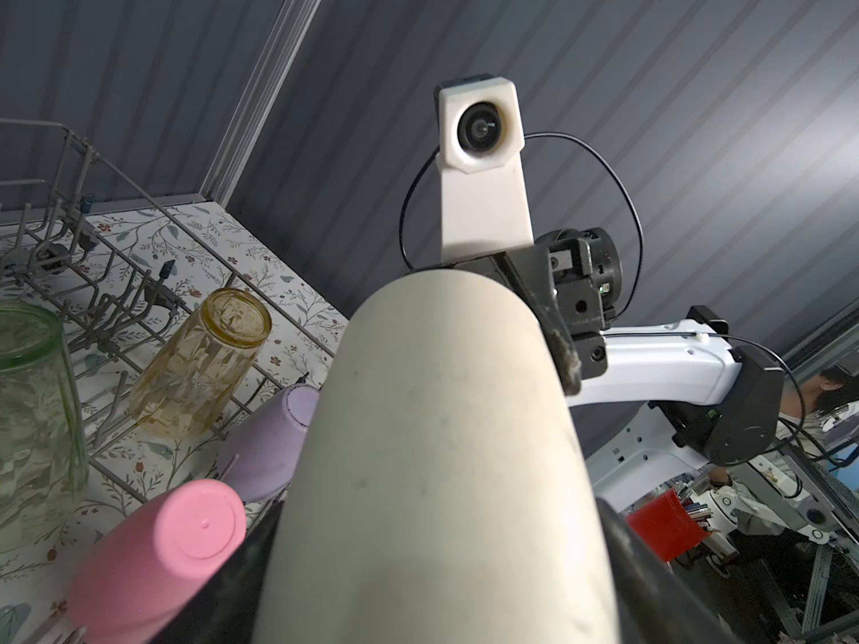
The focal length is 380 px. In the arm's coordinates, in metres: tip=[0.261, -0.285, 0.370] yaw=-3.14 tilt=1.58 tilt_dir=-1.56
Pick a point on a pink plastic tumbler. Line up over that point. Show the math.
Pink plastic tumbler: at (143, 571)
Where the gripper would land: (439, 518)
Offset right in the picture ≈ -0.060 m
Offset up in the picture ≈ 0.076 m (as if seen from straight overhead; perspective puts the point's pixel below the landing spot)
Picture right, in the arm's axes = (cos(yaw), sin(yaw)) = (cos(-3.14), sin(-3.14)) = (-1.000, -0.002)
Picture up, in the arm's axes = (-sin(yaw), cos(yaw)) = (0.002, -1.000)
Move = offset right × picture right + offset up × picture up = -0.060 × (-1.000, -0.002) + 0.076 × (0.002, -1.000) = (0.060, -0.076) m
New position = tip + move = (0.261, -0.285) + (0.060, -0.076) = (0.321, -0.361) m
Length of the move = √(0.060² + (-0.076)²) = 0.097 m
Lined up before moving (within 0.02 m)? 0.097 ≥ 0.02, so no
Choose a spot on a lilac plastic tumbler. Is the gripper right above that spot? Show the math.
Lilac plastic tumbler: at (265, 442)
Where the gripper would land: (439, 518)
Offset right in the picture ≈ -0.030 m
Offset up in the picture ≈ 0.197 m
Picture right, in the arm's axes = (cos(yaw), sin(yaw)) = (cos(-3.14), sin(-3.14)) = (-1.000, -0.002)
Picture up, in the arm's axes = (-sin(yaw), cos(yaw)) = (0.002, -1.000)
Move = offset right × picture right + offset up × picture up = -0.030 × (-1.000, -0.002) + 0.197 × (0.002, -1.000) = (0.030, -0.197) m
New position = tip + move = (0.261, -0.285) + (0.030, -0.197) = (0.291, -0.482) m
Length of the move = √(0.030² + (-0.197)²) = 0.199 m
Lined up (within 0.02 m)? 0.199 ≥ 0.02, so no
